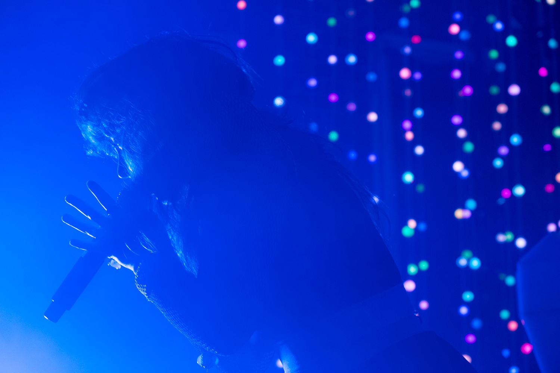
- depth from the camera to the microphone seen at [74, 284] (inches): 21.2
